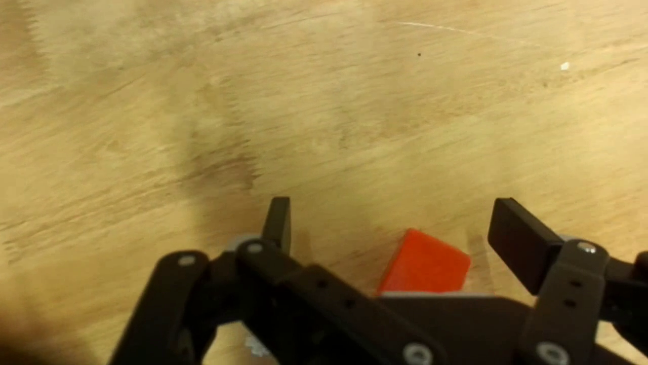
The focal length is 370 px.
I'm wondering how far the surface at (290, 146) is from the surface at (408, 240). roughly 7.7 cm
How much distance separates the camera from the surface at (579, 110)? roughly 20.0 cm
distance from the surface at (462, 230) to the surface at (212, 32)? roughly 16.7 cm
Guess how far the surface at (212, 32) is from the lens. roughly 19.0 cm
How far away does the surface at (403, 166) sit from the point where this was shot? roughly 19.7 cm
Is the gap between the camera and the surface at (408, 240) smaller than 30 cm? yep
In this picture, how far from the camera is the surface at (228, 346)? roughly 19.6 cm
